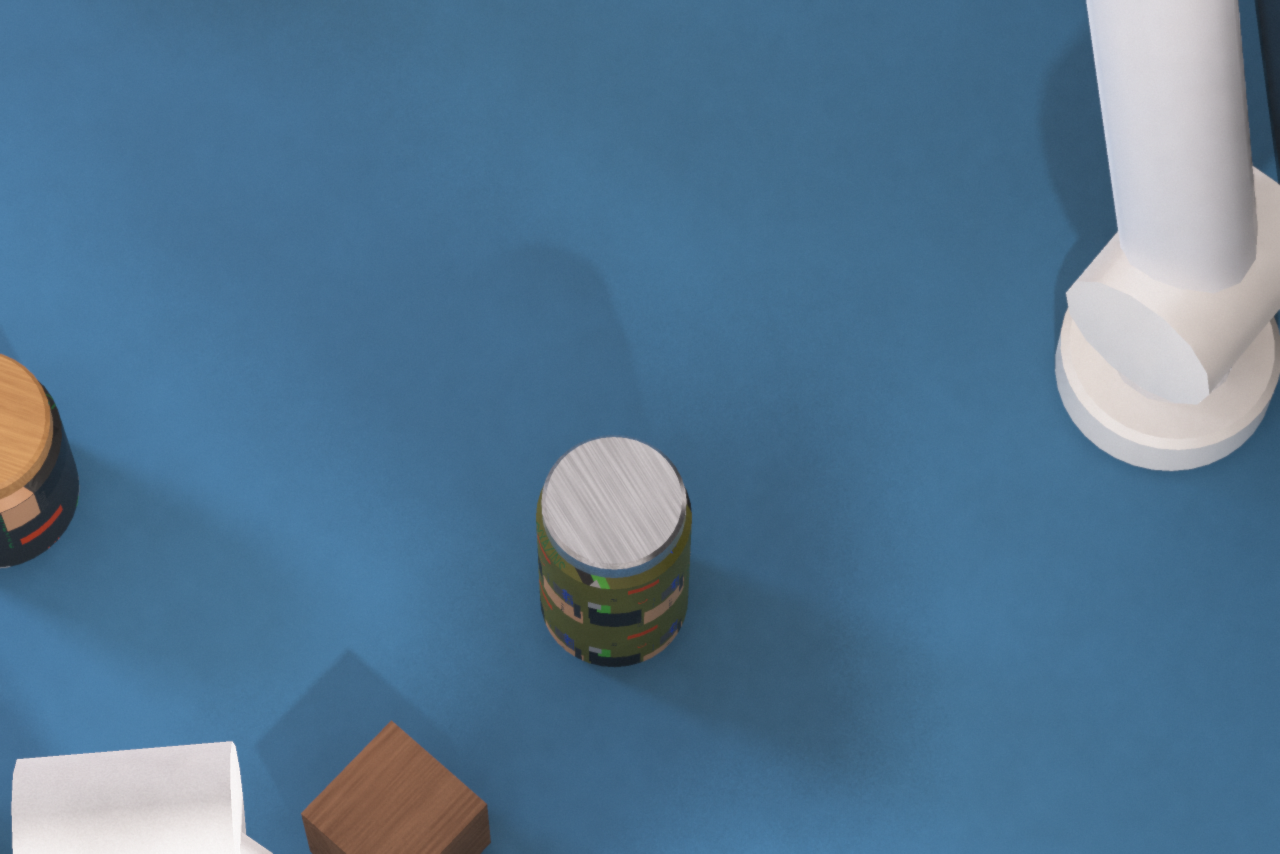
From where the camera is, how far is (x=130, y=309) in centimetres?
203.0

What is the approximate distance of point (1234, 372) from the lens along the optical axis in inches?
78.04

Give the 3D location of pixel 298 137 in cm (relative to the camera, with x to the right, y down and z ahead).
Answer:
(-17.4, -14.7, 206.8)

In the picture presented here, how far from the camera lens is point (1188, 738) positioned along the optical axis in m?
1.946

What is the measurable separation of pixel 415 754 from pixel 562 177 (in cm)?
33.8

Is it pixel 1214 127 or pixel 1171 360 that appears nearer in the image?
pixel 1214 127

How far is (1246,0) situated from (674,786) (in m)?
0.519

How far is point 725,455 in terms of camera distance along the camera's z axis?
2002 millimetres

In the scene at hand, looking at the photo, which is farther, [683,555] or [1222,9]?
[683,555]

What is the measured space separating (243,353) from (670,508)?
0.283 meters

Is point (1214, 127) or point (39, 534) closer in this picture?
point (1214, 127)

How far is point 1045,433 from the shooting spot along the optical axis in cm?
200.7

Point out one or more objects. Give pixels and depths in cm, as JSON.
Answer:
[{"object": "cube", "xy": [396, 805], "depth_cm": 186.8}]

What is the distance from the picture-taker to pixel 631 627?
6.246 ft

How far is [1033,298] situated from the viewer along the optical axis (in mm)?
2035

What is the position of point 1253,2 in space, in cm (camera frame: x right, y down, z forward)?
(31.7, -21.9, 210.1)

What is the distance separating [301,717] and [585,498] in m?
0.200

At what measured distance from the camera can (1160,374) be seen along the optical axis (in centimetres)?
191.0
